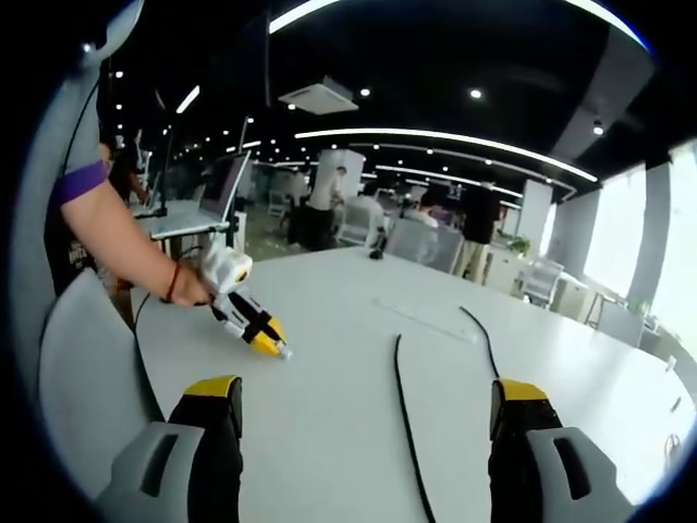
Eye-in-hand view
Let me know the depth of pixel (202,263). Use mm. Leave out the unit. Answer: 281
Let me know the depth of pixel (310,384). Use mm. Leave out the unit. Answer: 319
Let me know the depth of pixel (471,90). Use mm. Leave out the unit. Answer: 2045
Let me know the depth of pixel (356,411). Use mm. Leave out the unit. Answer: 283
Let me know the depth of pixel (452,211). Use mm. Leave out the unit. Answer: 3242
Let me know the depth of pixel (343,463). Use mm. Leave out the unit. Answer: 198
